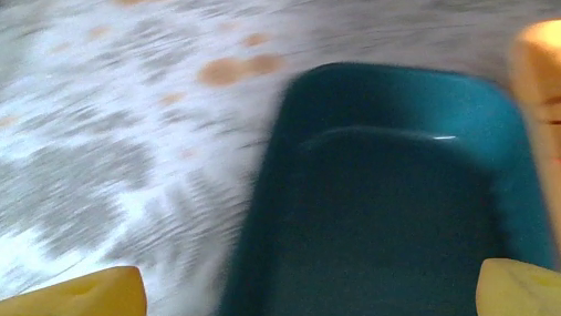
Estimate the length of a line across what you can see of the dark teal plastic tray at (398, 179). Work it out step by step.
Physical size ≈ 16.1 cm
Edge pixels: (243, 228), (549, 228)
Size in the image = 549 - 243 = 306 px
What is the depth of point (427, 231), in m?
0.291
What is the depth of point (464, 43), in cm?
41.9
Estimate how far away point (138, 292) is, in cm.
9.2
